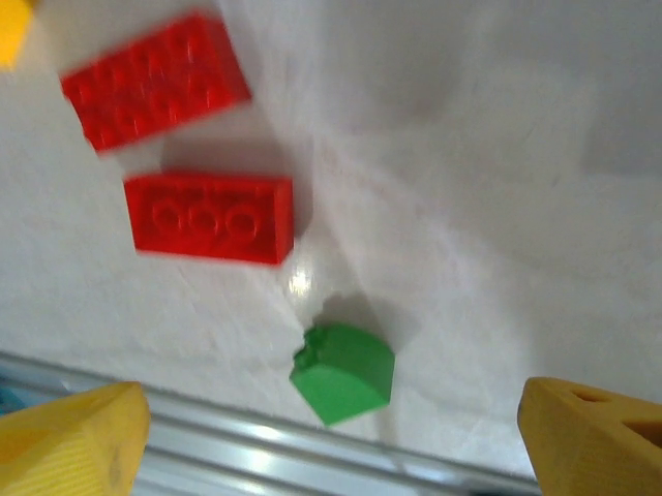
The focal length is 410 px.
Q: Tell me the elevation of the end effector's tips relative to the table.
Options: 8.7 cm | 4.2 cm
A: 8.7 cm
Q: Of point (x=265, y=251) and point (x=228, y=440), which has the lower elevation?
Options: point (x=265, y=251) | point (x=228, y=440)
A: point (x=228, y=440)
